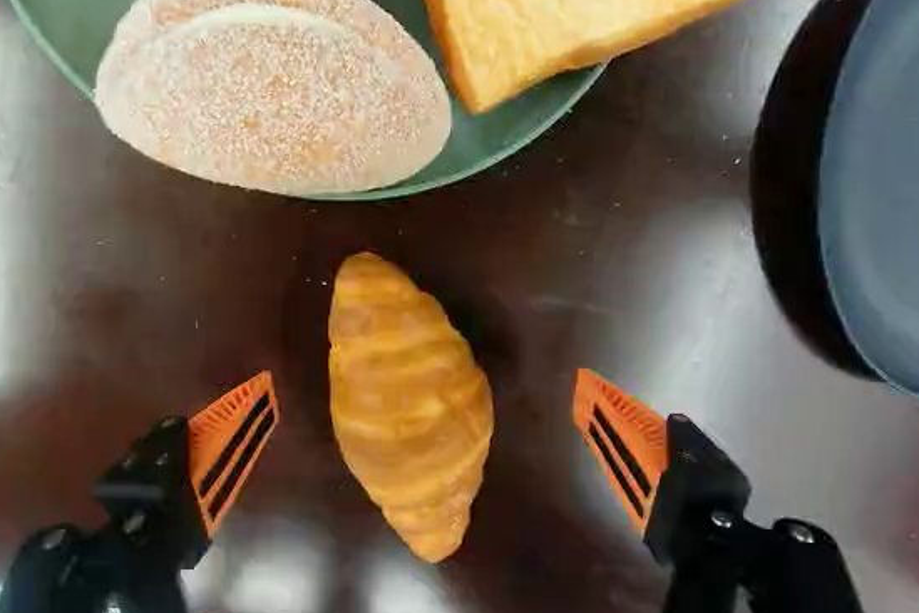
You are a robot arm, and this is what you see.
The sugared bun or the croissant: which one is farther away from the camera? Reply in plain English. The croissant.
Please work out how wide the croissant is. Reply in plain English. It's about 2.6 inches across.
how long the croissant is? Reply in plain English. Around 5.0 inches, longest side.
